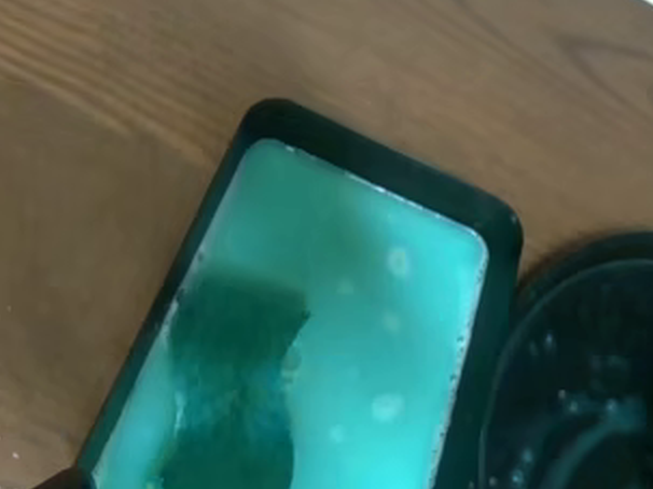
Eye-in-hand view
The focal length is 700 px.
the surface at x=257, y=266 depth (from camera) ... 0.410m
sensor-to-surface at x=289, y=380 distance ... 0.389m
extra depth of the surface at x=339, y=78 over the surface at x=121, y=210 ... 0.080m
